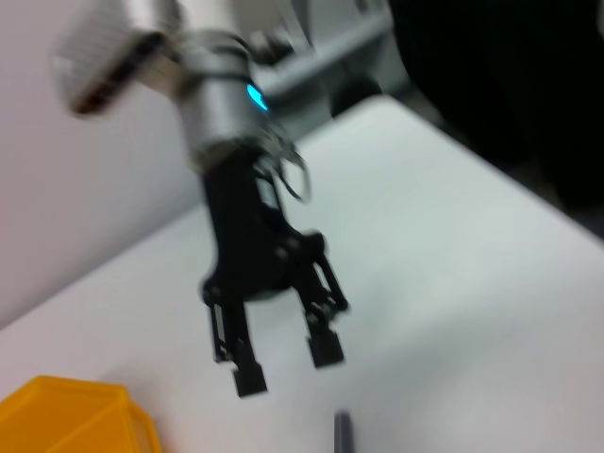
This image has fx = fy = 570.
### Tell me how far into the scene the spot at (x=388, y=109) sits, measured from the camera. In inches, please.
30.1 inches

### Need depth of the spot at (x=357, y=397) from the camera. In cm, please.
46.0 centimeters

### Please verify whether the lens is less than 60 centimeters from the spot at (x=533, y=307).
yes

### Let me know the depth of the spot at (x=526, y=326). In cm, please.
44.7 centimeters

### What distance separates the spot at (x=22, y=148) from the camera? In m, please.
0.661 meters

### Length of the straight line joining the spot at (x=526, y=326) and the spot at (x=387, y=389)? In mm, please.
117 millimeters

